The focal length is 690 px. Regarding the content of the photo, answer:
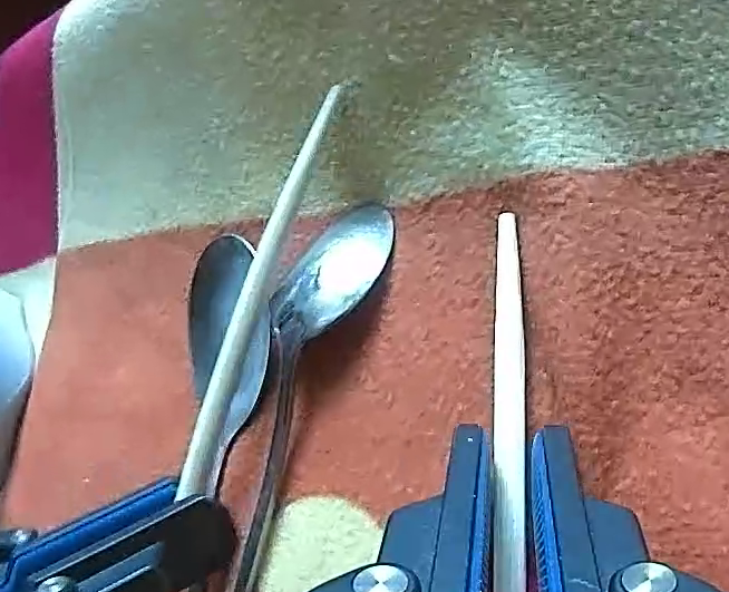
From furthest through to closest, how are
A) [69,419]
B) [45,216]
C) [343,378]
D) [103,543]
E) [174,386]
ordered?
[45,216], [69,419], [174,386], [343,378], [103,543]

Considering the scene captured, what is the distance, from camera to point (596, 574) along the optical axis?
0.259 feet

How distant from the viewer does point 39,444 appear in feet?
0.786

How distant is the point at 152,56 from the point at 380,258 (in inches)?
4.72

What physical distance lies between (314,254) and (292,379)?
3.3 cm

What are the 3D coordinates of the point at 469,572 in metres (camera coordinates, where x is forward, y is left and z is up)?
(0.083, -0.013, -0.036)

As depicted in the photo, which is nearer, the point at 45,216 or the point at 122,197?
the point at 122,197

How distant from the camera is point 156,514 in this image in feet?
0.486

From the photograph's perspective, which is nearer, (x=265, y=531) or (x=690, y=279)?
(x=690, y=279)

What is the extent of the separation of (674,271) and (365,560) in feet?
0.283

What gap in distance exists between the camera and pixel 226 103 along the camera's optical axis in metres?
0.201

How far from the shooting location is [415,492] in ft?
0.450

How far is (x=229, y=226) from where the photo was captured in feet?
0.667

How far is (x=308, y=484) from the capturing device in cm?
15.5

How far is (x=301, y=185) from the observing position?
0.551 ft

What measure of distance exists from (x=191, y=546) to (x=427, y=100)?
0.119m

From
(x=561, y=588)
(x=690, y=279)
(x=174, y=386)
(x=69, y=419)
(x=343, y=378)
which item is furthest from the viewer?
(x=69, y=419)

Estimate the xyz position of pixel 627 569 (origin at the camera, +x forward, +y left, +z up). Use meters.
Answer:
(0.078, -0.032, -0.035)

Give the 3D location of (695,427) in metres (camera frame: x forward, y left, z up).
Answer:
(0.108, -0.056, -0.023)

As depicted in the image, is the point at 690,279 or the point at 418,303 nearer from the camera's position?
the point at 690,279

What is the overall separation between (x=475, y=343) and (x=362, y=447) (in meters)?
0.034

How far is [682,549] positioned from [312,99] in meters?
0.142

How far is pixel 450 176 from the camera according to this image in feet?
0.517
